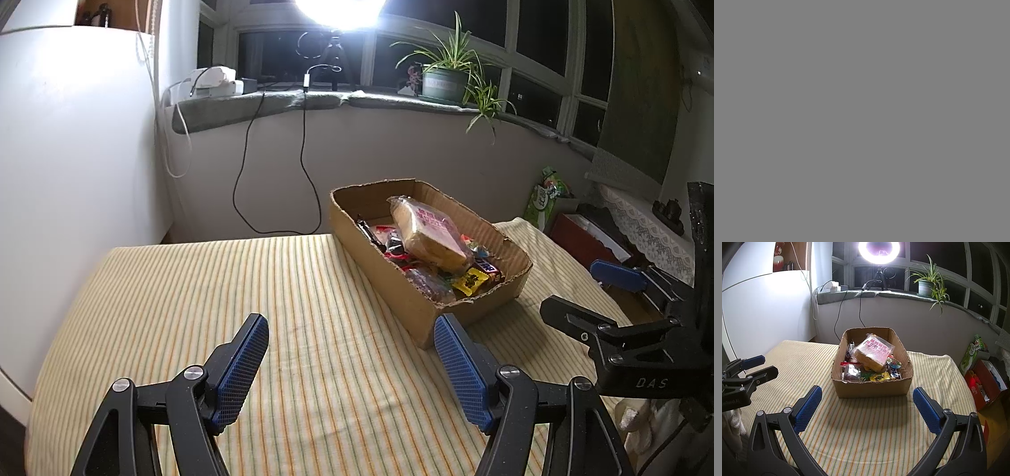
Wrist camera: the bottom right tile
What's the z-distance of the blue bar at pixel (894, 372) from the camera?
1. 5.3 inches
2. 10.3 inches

2. 10.3 inches

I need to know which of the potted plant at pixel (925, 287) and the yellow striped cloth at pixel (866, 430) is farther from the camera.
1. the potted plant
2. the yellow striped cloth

1. the potted plant

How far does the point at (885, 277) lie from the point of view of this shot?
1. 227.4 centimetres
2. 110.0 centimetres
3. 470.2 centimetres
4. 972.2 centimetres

2. 110.0 centimetres

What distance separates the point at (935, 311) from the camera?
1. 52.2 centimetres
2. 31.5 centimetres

1. 52.2 centimetres

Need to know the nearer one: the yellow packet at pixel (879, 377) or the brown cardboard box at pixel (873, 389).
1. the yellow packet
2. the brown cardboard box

2. the brown cardboard box

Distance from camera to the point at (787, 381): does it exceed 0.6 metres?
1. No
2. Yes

1. No

